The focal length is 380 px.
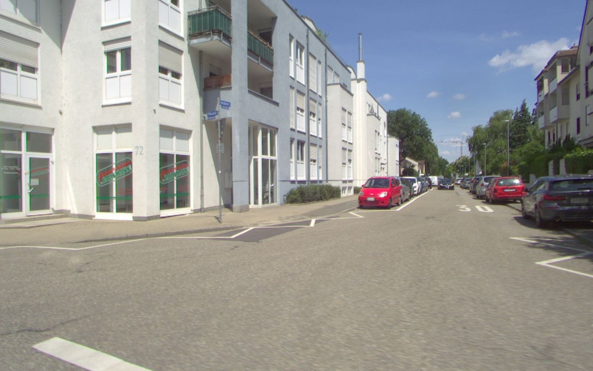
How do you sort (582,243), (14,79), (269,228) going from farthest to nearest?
(14,79), (269,228), (582,243)

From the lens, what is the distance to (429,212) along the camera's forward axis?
1633 centimetres

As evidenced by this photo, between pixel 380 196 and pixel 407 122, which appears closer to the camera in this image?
pixel 380 196

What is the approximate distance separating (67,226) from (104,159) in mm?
5181

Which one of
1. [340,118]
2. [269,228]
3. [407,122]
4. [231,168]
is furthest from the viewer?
[407,122]

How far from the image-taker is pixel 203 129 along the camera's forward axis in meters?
16.2

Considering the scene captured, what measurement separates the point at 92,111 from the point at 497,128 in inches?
2851

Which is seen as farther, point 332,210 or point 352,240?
point 332,210

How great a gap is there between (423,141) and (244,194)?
57.1 metres

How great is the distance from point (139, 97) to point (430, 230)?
10493mm

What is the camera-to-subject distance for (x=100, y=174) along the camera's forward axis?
46.1 ft

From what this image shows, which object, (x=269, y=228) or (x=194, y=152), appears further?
(x=194, y=152)

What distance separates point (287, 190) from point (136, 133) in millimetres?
9032

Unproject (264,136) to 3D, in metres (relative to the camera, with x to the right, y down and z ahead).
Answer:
(-1.72, -2.51, 20.10)

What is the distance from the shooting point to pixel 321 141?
25809mm

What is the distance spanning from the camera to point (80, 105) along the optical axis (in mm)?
14294

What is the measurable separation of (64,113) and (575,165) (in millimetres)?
24003

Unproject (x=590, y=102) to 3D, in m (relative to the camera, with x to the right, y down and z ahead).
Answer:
(19.94, -5.38, 26.13)

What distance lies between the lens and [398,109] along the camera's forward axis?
226 feet

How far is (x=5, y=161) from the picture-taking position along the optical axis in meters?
13.8

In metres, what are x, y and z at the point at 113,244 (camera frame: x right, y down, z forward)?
(-4.56, 1.40, 9.36)

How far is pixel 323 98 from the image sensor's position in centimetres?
2631

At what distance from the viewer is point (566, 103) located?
36.7 metres
